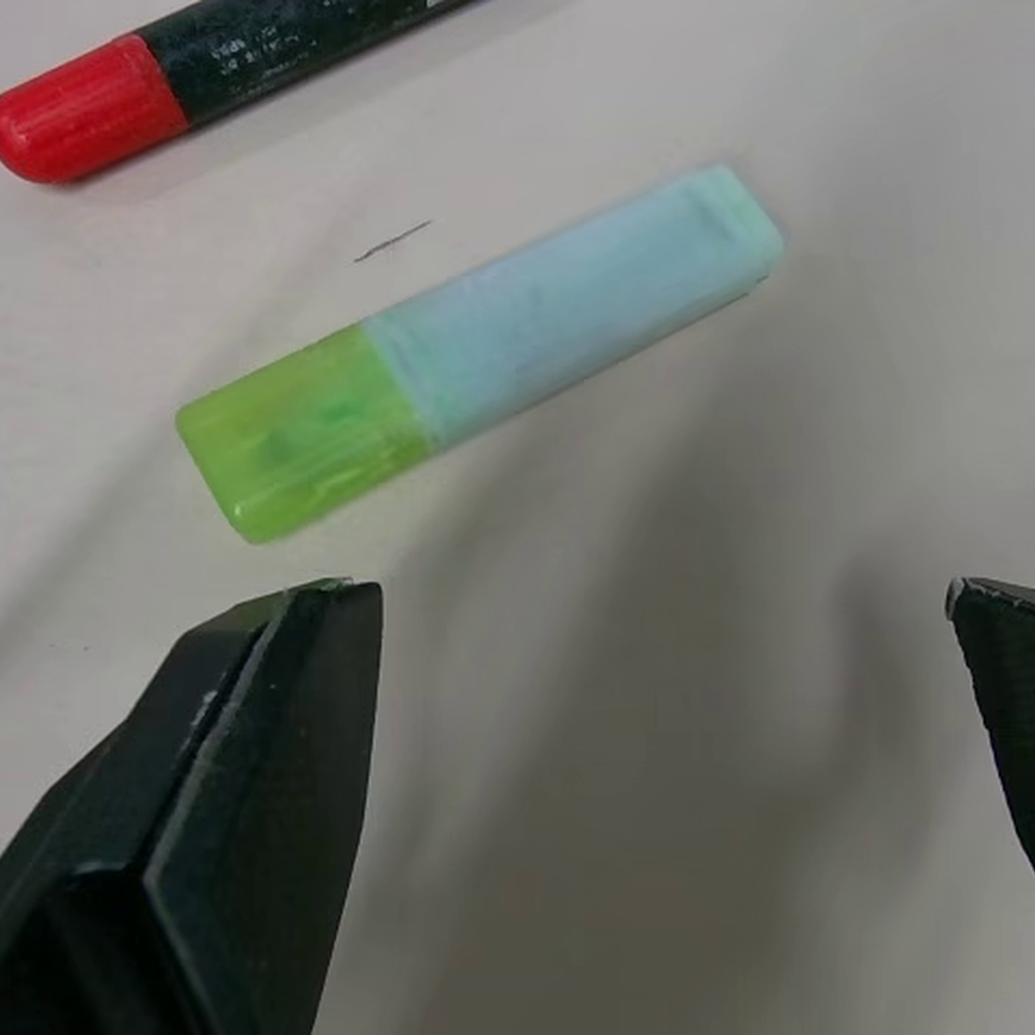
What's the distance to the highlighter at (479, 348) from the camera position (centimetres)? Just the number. 13.5
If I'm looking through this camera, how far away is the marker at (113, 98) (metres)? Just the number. 0.145
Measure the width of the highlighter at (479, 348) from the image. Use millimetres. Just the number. 24
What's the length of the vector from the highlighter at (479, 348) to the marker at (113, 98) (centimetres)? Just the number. 8.0
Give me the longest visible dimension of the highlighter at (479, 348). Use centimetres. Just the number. 10.4
